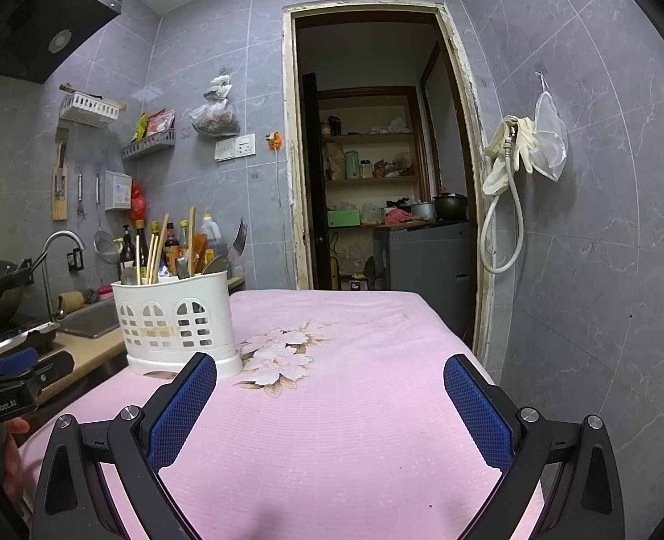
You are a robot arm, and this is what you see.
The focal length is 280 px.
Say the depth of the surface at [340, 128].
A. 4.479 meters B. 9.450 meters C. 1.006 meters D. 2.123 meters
D
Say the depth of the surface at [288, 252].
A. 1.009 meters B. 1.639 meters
A
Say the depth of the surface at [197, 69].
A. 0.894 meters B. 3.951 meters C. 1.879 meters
A
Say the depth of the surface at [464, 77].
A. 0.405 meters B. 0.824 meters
B
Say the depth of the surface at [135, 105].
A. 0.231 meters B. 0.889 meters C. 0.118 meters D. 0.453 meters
B
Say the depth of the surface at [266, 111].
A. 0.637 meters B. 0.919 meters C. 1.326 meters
B
